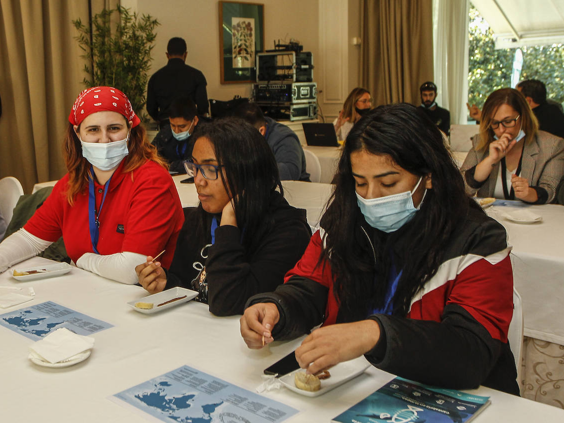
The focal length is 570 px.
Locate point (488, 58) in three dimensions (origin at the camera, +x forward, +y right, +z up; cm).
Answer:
(726, 263, 195)

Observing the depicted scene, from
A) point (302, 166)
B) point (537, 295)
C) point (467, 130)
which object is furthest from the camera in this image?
point (467, 130)

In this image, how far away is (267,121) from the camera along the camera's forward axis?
3.93 meters

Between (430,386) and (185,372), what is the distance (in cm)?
49

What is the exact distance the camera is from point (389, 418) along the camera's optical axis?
984 millimetres

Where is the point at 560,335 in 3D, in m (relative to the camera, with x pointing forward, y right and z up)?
(2.06, 1.00, -0.45)

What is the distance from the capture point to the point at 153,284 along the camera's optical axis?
1.68 metres

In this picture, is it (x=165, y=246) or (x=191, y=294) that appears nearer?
(x=191, y=294)

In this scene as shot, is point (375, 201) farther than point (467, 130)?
No

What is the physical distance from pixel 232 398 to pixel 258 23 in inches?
250

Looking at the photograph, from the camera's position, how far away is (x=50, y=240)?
2.20 meters

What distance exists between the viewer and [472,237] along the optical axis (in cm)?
121

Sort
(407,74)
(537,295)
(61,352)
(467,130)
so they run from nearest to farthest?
(61,352), (537,295), (467,130), (407,74)

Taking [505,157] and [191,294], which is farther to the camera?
[505,157]

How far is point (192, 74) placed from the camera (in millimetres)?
5558

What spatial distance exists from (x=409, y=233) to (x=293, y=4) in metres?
6.53

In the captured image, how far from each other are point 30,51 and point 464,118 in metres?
5.35

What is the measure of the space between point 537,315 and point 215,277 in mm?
1275

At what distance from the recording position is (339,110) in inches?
300

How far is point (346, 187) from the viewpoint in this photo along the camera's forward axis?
1398 millimetres

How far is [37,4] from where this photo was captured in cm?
533

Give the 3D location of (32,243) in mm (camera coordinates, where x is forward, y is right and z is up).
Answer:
(2116, -943, -123)

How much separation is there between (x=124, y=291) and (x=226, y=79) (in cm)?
521
